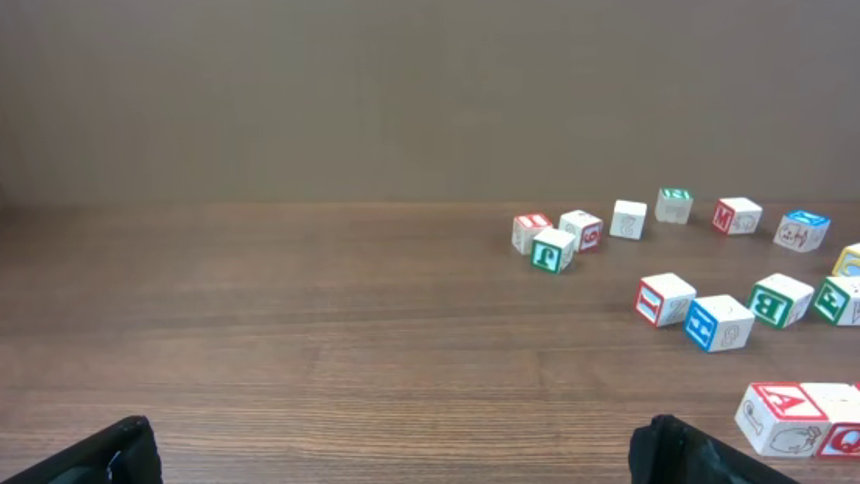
> If you swept your eyes up from the bottom edge of the picture, which of the dog-picture cube seen at (781, 419) or the green-lettered cube seen at (552, 242) would you come to first?
The dog-picture cube
> By the rule that equal-sized things look smaller with distance, which of two equal-sized objects at these positions would seem smallest, the dog-picture cube seen at (781, 419) or the green-lettered cube seen at (552, 242)?
The green-lettered cube
> Should the photographer's focus distance for the dog-picture cube seen at (781, 419) be set nearer or farther compared with that for the green-lettered cube seen at (552, 242)?
Nearer
> If this photo were mirrored horizontally, would the dog-picture cube seen at (781, 419) appear to the left or right of the green-lettered cube seen at (552, 242)?
Left
> Would a block dropped immediately to the image-left of the green-lettered cube seen at (552, 242) crowd the space between the green-lettered cube seen at (552, 242) and the dog-picture cube seen at (781, 419)?
No
